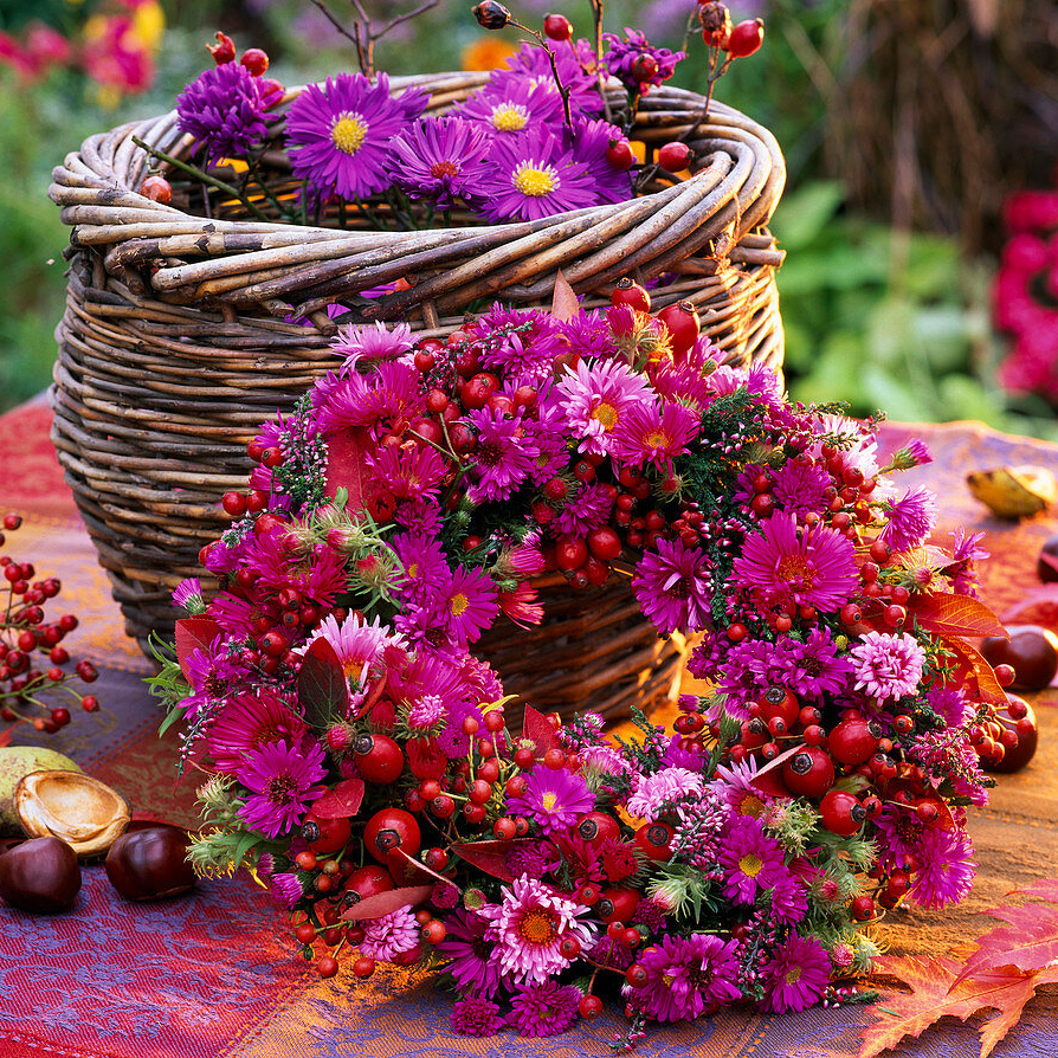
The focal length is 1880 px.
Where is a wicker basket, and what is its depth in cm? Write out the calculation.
Pixel: (243, 350)
Opposite edges: (56, 381), (774, 298)
Size in the image = √((774 - 56)² + (381 - 298)²) = 723 px
Real size ≈ 27.6 cm
Distance = focal length × real size / size in the image = 1880 × 27.6 / 723 = 71.8 cm
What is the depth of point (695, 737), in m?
0.632
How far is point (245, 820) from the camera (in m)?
0.595
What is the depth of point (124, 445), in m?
0.729
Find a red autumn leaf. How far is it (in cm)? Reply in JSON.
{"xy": [950, 1001], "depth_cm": 61.6}
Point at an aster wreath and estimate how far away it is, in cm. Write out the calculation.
Pixel: (562, 798)
Opposite edges: (178, 589), (992, 759)
Size in the image = √((992 - 178)² + (759 - 589)²) = 832 px
Real size ≈ 27.4 cm
Distance = focal length × real size / size in the image = 1880 × 27.4 / 832 = 61.9 cm
